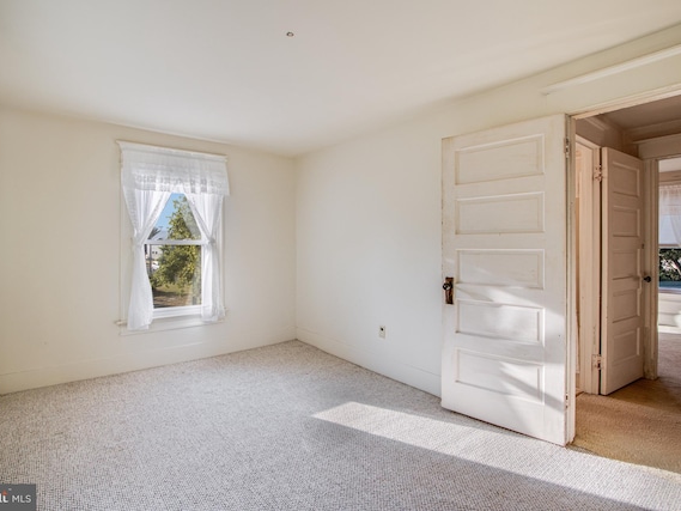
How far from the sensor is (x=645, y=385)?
352cm

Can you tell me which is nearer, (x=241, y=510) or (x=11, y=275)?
(x=241, y=510)

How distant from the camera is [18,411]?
2.85 meters

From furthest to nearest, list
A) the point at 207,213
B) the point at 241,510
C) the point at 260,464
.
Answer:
the point at 207,213, the point at 260,464, the point at 241,510

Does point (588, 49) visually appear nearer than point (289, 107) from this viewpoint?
Yes

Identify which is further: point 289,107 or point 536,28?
point 289,107

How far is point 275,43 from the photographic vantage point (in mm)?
2197

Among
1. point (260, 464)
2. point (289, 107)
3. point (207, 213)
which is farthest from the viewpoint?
point (207, 213)

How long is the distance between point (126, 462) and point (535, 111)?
3456 mm

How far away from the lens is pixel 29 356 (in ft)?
10.9

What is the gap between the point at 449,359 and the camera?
9.45 feet

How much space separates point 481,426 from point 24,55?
3.87 m

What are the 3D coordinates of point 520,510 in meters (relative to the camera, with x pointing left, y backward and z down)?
(-0.86, -1.82, 1.23)

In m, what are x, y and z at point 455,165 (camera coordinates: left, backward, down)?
(-0.87, -2.85, -0.68)

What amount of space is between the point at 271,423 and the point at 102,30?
2658 mm

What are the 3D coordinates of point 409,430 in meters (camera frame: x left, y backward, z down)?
(-0.48, -2.61, 1.21)

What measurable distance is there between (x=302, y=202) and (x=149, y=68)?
2.61m

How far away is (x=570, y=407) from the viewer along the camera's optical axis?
2473 mm

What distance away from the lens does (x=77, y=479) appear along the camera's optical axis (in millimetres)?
2033

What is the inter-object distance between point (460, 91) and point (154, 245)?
130 inches

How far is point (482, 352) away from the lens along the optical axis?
107 inches

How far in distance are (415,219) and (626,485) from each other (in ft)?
7.44

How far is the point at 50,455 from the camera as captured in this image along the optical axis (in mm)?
2257
